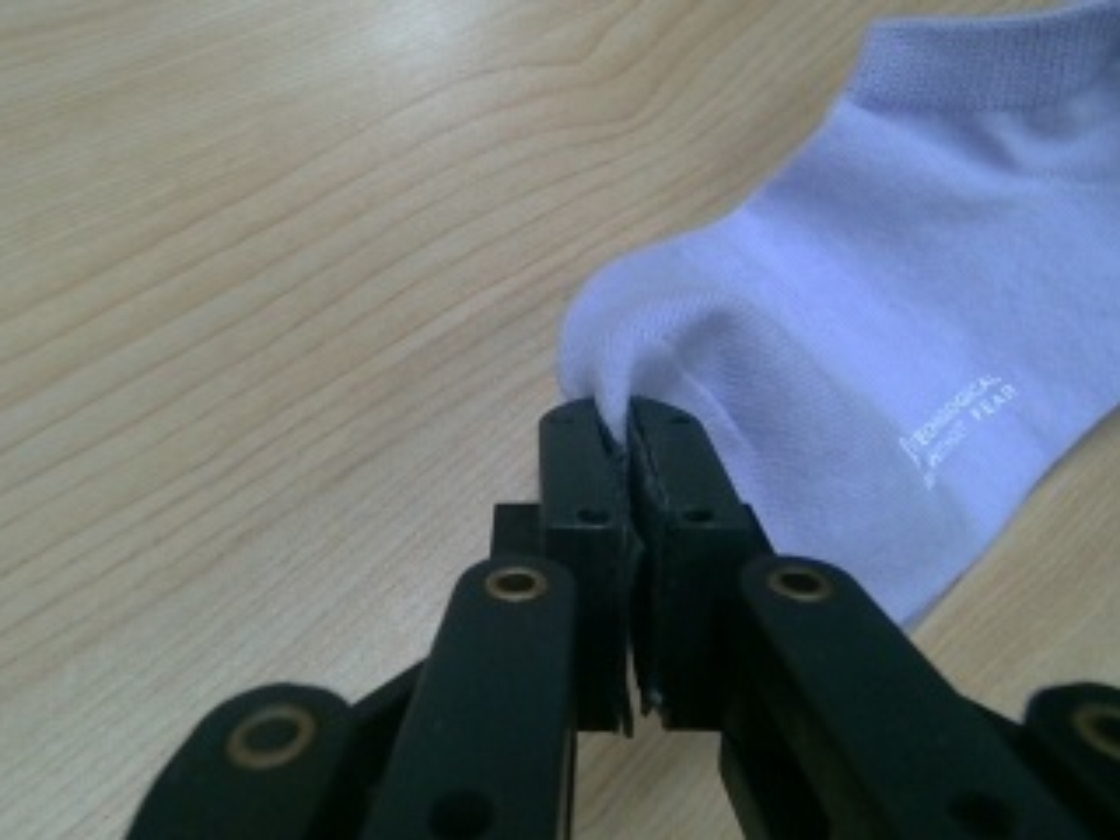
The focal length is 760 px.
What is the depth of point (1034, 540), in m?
0.157
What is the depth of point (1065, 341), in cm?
16.7
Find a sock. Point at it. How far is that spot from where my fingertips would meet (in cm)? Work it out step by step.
Where the fingertips would meet: at (600, 470), depth ≈ 11.4 cm
Sock: at (1002, 253), depth ≈ 16.9 cm
Ahead = object depth - fingertip depth = 16.9 - 11.4 = 5.5 cm
Right of the fingertips ≈ 9.5 cm
Down from the fingertips ≈ -4.5 cm
Total distance = sqrt(ahead^2 + right^2 + down^2) = sqrt(5.5^2 + 9.5^2 + (-4.5)^2) = 11.9 cm
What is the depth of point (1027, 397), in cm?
16.5
